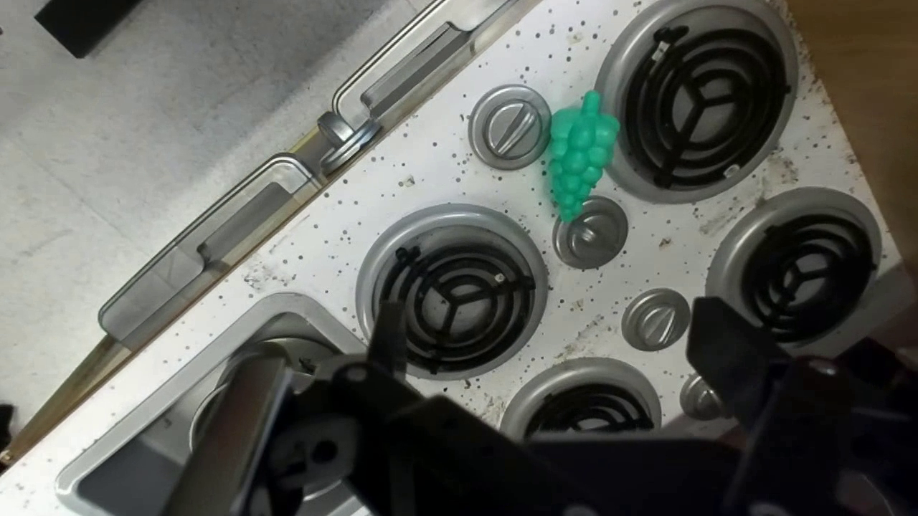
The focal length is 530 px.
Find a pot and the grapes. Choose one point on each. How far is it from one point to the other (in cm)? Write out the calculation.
Pot: pixel (301, 347), depth ≈ 40.0 cm
Grapes: pixel (582, 147), depth ≈ 31.4 cm
Offset in the image plane ≈ 23.6 cm
Depth offset = 40.0 - 31.4 = 8.6 cm
Distance = √(offset in the image plane² + depth offset²) = √(23.6² + 8.6²) = 25.1 cm
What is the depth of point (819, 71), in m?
0.35
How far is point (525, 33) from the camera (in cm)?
32.0
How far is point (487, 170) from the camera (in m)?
0.35
